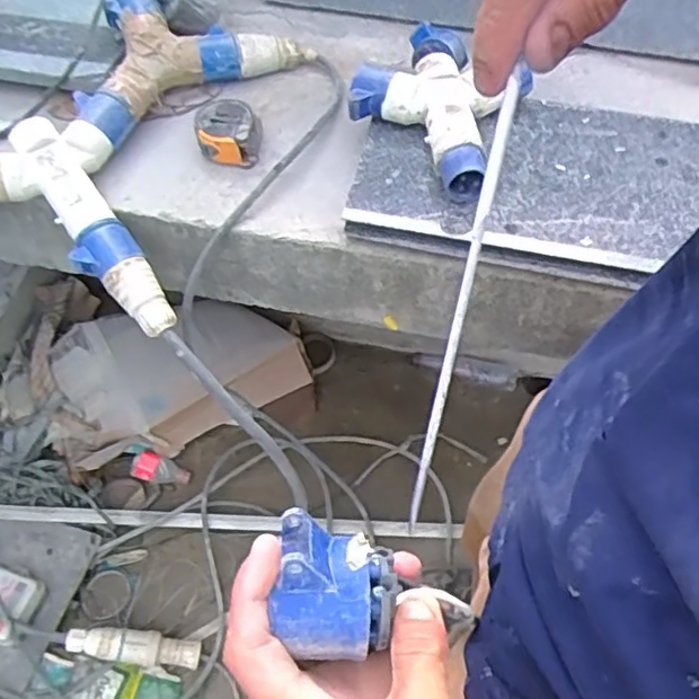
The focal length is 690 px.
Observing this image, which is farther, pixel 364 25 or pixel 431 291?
pixel 364 25

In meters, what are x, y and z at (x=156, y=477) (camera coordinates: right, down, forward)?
(-0.362, 0.240, 1.292)

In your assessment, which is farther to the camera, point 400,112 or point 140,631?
point 140,631

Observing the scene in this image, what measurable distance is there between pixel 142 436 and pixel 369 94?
2.618 feet

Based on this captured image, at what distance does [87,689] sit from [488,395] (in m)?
0.882

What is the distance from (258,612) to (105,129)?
0.626 metres

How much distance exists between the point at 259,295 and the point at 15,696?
30.86 inches

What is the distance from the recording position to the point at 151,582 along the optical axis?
1220 mm

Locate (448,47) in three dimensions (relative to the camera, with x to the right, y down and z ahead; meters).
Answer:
(0.106, -0.325, 0.743)

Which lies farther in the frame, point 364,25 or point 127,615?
point 127,615

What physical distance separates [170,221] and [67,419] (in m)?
0.737

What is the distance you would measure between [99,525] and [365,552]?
3.522ft

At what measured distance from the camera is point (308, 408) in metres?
1.385

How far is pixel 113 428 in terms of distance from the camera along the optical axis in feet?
4.083

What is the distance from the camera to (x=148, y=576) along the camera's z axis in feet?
4.017

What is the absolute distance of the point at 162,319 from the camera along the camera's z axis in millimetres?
690

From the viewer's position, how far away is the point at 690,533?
0.241 m

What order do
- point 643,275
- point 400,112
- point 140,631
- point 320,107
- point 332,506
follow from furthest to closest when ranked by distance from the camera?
1. point 332,506
2. point 140,631
3. point 320,107
4. point 400,112
5. point 643,275

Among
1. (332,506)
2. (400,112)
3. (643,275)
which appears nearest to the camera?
(643,275)

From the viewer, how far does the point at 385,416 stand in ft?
4.601

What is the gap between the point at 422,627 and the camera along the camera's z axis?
0.279m

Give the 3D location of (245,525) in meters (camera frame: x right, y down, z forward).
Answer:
(-0.189, 0.321, 1.253)

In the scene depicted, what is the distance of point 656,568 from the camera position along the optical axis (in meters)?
0.258
